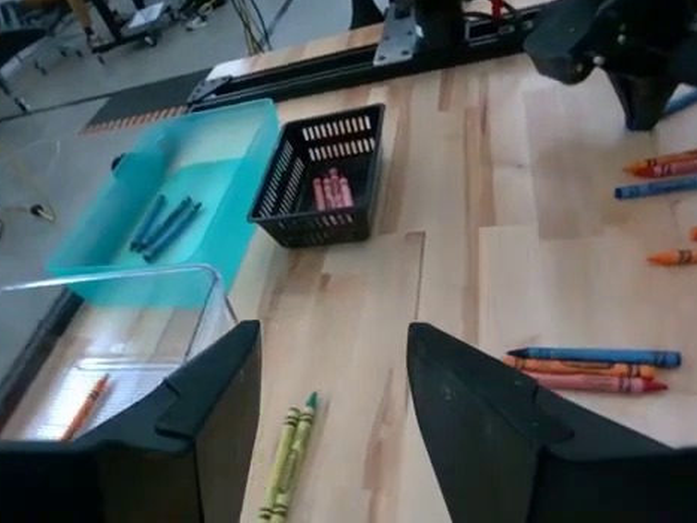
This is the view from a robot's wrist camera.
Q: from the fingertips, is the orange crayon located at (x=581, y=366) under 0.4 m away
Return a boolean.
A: True
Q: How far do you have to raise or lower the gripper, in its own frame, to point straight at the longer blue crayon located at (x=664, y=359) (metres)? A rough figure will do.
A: 0.09 m down
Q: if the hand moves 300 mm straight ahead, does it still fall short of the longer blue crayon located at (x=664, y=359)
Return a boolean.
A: False
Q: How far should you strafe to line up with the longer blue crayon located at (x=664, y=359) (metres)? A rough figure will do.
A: 0.20 m to the right
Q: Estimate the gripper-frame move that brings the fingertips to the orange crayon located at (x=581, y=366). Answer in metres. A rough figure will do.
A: 0.16 m to the right, 0.11 m down, 0.16 m forward
